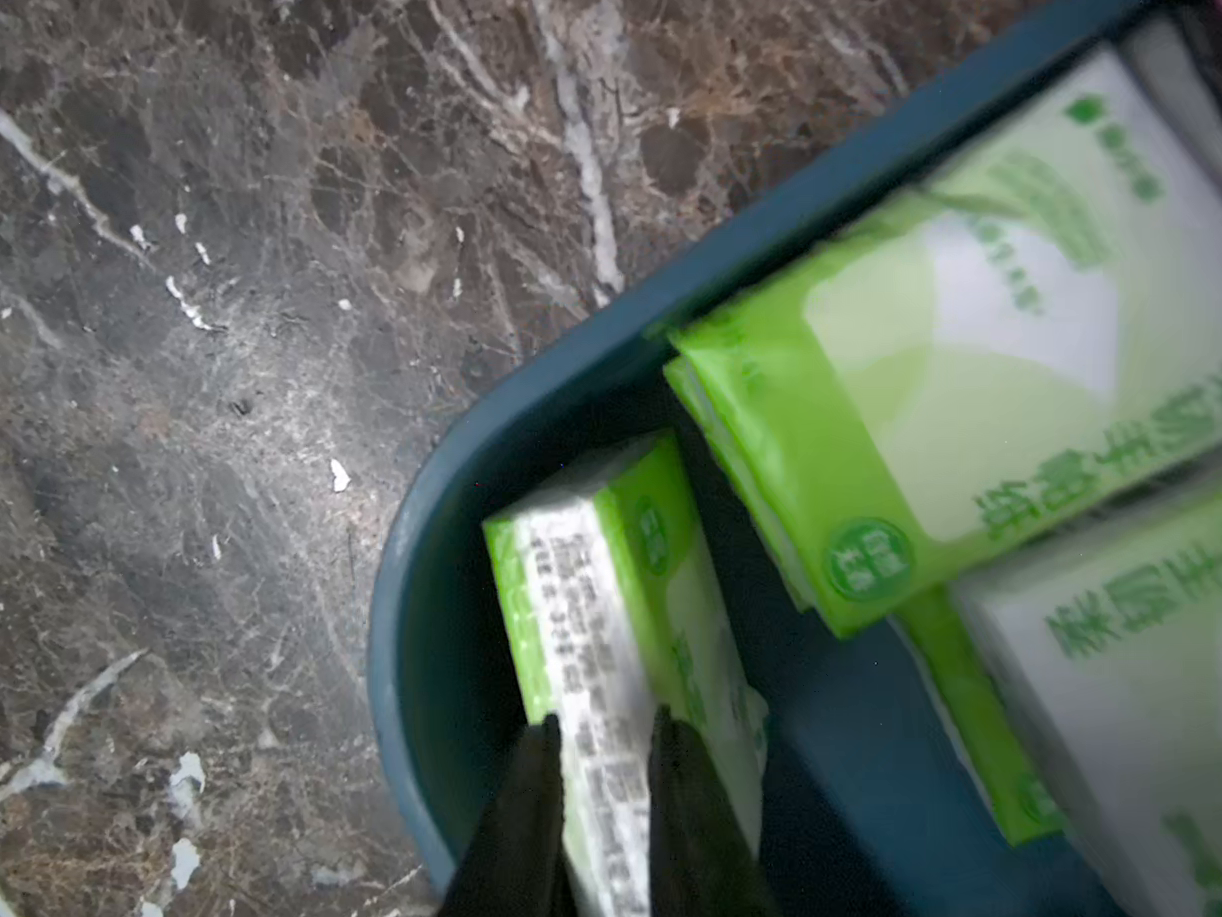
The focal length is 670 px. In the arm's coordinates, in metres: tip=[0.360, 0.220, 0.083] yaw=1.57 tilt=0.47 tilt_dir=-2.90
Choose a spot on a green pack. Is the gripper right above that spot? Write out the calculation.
Green pack: pixel (613, 611)
Spot straight below the gripper: (607, 715)
Gap right in the image ≈ 0.001 m
Gap up in the image ≈ 0.014 m
Image right, in the arm's axes = (cos(yaw), sin(yaw)) = (cos(1.57), sin(1.57)) = (0.001, 1.000)
Image up, in the arm's axes = (-sin(yaw), cos(yaw)) = (-1.000, 0.001)
Move = gap right × image right + gap up × image up = 0.001 × (0.001, 1.000) + 0.014 × (-1.000, 0.001) = (-0.014, 0.001) m
Goal = tip + move = (0.360, 0.220) + (-0.014, 0.001) = (0.346, 0.221) m
Distance to move = √((-0.014)² + 0.001²) = 0.014 m
Lined up (within 0.02 m)? 0.014 < 0.02, so yes
